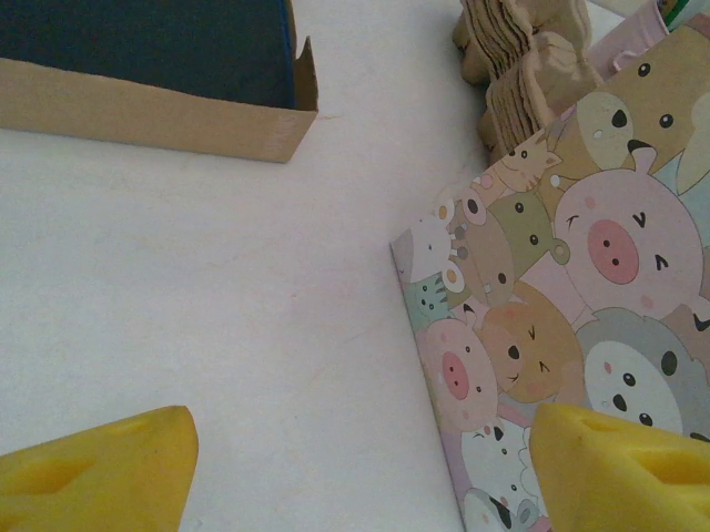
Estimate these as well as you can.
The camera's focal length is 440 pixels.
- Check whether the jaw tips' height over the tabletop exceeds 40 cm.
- No.
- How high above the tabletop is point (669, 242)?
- Approximately 17.6 cm.
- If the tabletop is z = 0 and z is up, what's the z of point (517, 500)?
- Approximately 5.7 cm.
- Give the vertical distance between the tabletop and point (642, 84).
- Approximately 18.8 cm.
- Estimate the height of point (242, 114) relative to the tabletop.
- Approximately 4.9 cm.
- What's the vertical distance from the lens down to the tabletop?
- Approximately 25.5 cm.
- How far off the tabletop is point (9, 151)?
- Approximately 0.0 cm.
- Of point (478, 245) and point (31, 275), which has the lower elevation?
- Point (31, 275).
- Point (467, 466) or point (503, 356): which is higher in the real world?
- Point (503, 356).
